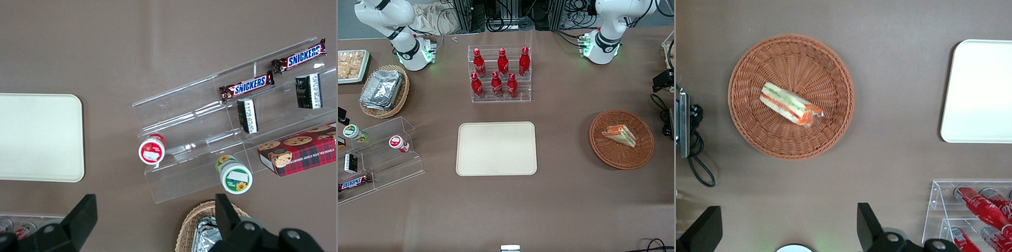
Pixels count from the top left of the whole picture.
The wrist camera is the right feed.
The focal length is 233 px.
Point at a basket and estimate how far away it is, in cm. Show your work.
Location: (751, 126)
Opposite edges: (728, 97), (854, 97)
Span in the image = 854 − 728 = 126 px
Real span ≈ 29.8 cm
Distance from the camera = focal length × real span / span in the image = 233 × 29.8 / 126 = 55.1 cm
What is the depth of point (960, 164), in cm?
65.4
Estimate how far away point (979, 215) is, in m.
0.568
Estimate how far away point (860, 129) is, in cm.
61.8
